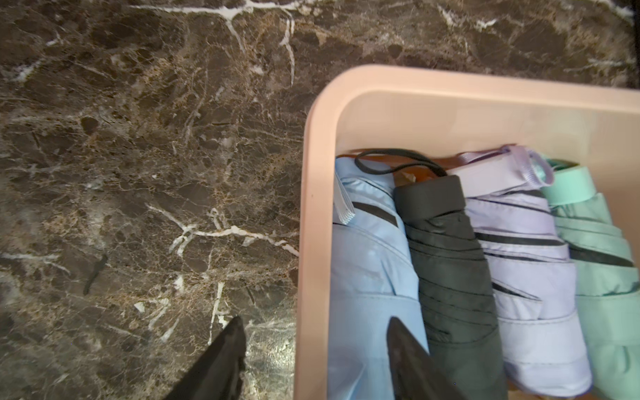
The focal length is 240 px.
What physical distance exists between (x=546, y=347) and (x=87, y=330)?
369mm

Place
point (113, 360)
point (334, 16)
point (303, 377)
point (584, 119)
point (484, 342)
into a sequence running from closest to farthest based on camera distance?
point (303, 377) < point (584, 119) < point (484, 342) < point (113, 360) < point (334, 16)

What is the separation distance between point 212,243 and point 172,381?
4.83 inches

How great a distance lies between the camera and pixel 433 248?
15.7cm

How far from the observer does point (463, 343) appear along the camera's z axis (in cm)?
15.1

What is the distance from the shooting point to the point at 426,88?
108 mm

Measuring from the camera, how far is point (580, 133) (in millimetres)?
149

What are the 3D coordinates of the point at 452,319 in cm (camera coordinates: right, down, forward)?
(8.3, 7.0, 15.1)

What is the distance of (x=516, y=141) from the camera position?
163mm

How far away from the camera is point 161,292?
8.74 inches

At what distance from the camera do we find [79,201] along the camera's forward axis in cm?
21.9

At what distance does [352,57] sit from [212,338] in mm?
309

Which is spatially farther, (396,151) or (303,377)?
(396,151)

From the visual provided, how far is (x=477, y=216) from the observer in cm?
17.7

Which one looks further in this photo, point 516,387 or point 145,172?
point 145,172

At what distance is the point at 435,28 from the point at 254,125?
23.7cm

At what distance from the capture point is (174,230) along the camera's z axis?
22.7 centimetres

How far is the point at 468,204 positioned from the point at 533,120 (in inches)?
2.53

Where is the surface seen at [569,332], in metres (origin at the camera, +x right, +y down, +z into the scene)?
(0.165, 0.082, 0.161)

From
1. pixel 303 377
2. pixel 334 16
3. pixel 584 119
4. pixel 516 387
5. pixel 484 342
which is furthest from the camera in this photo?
pixel 334 16

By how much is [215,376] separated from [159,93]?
0.264 m

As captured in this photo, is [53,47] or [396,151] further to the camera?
[53,47]

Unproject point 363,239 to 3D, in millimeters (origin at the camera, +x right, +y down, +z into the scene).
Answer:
(25, 22, 142)
